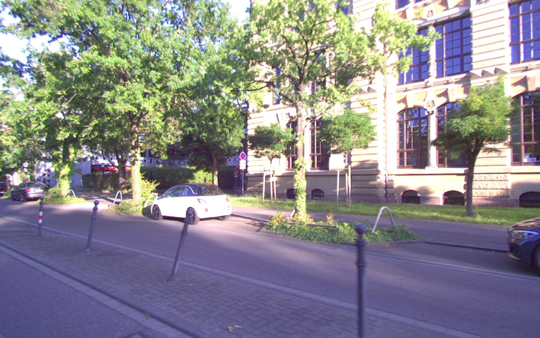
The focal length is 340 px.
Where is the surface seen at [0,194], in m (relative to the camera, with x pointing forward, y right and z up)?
(32.32, -25.76, -2.41)

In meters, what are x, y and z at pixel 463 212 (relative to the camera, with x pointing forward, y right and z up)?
(14.22, 8.00, -1.74)

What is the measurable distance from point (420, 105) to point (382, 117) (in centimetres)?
217

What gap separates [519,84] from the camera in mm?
16764

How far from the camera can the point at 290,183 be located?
24.3m

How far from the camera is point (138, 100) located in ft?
40.5

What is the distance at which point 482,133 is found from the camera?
39.6 feet

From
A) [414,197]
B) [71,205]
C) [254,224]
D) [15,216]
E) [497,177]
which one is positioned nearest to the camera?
[254,224]

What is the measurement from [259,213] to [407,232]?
7693 millimetres

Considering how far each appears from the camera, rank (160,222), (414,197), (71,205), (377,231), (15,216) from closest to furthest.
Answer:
1. (377,231)
2. (160,222)
3. (15,216)
4. (414,197)
5. (71,205)

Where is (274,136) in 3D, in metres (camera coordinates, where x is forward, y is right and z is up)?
(19.24, 0.25, 1.79)

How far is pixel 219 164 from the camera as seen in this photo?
23.4 m

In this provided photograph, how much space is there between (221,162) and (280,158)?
4954mm

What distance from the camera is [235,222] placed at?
42.8 feet

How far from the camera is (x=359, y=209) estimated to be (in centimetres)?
1593

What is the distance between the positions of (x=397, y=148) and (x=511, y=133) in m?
9.10

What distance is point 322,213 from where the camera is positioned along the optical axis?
15431 mm

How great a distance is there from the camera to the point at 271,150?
1959 centimetres

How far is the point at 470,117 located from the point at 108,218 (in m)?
14.7

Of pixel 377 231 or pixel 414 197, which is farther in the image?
pixel 414 197

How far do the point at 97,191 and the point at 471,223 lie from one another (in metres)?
39.8

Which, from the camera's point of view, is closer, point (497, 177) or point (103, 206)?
point (497, 177)

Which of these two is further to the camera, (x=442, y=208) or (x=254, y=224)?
(x=442, y=208)
